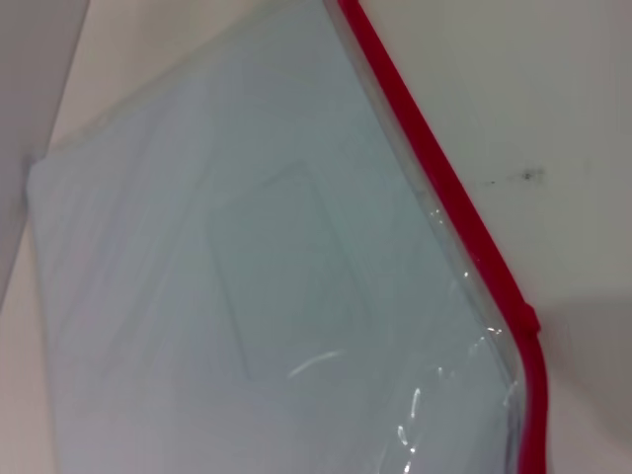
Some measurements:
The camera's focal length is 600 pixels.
Tell me the distance from the viewpoint to the surface at (586, 197). Measure in cm.
roughly 21.1 centimeters
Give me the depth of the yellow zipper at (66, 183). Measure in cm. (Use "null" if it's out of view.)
null
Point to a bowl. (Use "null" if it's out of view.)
null
How far back from the surface at (366, 180) is the surface at (150, 46) along the optical axis in cm?
roughly 10.0 centimeters
Find the red document bag. Give the pixel, then the depth in cm. (Use "null" if it's out of view.)
(247, 296), 26.0 centimeters
Locate the zipper and estimate the distance from the camera (cm). (Use "null" if it's out of view.)
(434, 179), 23.9 centimeters
